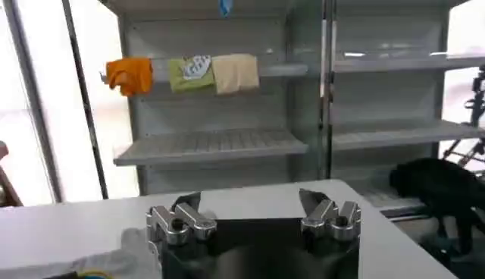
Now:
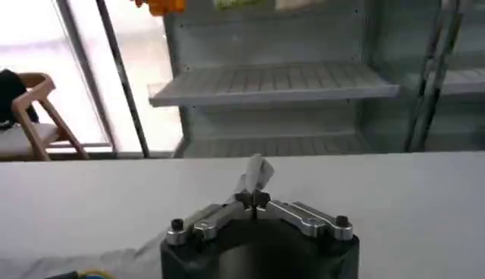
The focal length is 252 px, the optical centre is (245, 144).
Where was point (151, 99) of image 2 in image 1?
[115, 160]
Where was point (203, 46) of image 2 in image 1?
[160, 117]
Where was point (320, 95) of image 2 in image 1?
[253, 153]
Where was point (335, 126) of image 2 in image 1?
[271, 178]
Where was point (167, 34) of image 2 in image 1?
[129, 107]
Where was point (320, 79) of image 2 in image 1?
[253, 142]
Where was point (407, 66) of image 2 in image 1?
[311, 131]
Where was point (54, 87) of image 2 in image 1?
[7, 152]
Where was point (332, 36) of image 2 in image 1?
[262, 109]
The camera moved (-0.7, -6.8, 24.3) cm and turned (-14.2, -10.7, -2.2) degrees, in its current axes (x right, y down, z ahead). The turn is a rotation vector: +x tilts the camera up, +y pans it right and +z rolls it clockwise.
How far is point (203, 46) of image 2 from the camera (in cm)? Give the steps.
Match in image 1: (160, 117)
Lens distortion: small
Corrected for the turn = (160, 117) rotated by (14.2, 10.7, 2.2) degrees = (209, 51)
Shift in x = 209 - 203 = 6 px, too small to triangulate
Estimated depth ≈ 122.3 cm
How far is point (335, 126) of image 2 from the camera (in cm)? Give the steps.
Match in image 1: (271, 178)
Lens distortion: small
Corrected for the turn = (271, 178) rotated by (14.2, 10.7, 2.2) degrees = (320, 117)
Shift in x = 320 - 335 = -15 px
Pixels from centre = 320 - 245 = 75 px
Depth = (focal length × move right - pixels from centre × move ahead) / shift = (252 × (-0.7) - 75 × 24.3) / (-15) = (-176.4 - 1822.5) / (-15) = -1998.9 / (-15) = 133.3 cm
